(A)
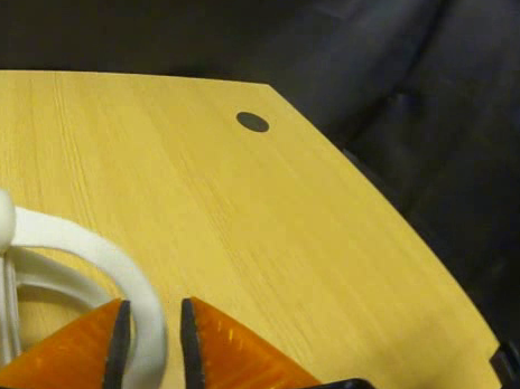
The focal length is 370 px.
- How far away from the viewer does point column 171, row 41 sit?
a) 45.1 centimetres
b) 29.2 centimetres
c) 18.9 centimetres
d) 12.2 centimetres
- a
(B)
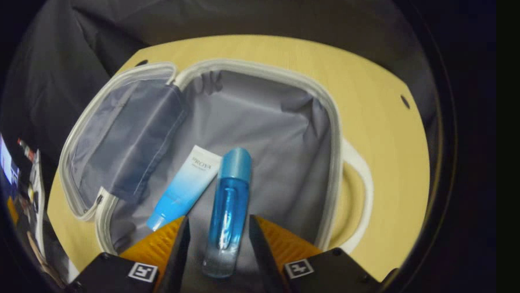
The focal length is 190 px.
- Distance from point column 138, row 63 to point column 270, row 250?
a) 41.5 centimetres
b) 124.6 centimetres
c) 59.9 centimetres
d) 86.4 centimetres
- c
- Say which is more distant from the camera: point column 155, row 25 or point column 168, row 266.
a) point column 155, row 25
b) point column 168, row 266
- a
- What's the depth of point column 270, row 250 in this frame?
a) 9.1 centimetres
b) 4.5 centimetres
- a
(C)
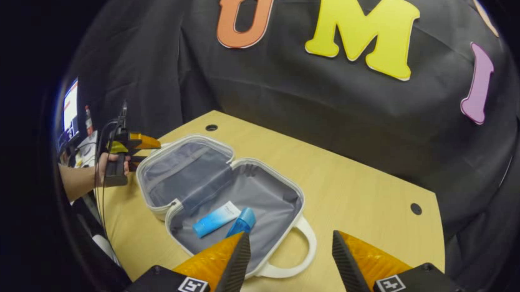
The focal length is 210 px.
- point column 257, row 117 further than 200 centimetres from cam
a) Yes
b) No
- b
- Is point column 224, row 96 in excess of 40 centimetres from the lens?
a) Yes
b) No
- a
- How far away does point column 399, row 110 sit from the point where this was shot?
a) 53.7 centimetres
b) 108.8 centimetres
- a
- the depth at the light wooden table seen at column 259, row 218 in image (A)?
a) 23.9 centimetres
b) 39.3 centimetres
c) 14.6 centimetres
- b
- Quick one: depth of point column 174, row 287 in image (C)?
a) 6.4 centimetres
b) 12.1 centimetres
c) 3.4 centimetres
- a
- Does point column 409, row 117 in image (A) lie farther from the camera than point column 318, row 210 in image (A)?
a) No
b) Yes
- b
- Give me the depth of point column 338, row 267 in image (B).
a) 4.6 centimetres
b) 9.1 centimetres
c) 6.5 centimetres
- c
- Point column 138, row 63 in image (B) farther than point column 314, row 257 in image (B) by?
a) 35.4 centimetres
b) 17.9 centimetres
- a
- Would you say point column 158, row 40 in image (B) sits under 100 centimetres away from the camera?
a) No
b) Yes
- b
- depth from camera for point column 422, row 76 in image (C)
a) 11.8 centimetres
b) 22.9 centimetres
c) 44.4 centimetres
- c
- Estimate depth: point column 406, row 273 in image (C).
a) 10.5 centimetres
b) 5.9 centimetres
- b
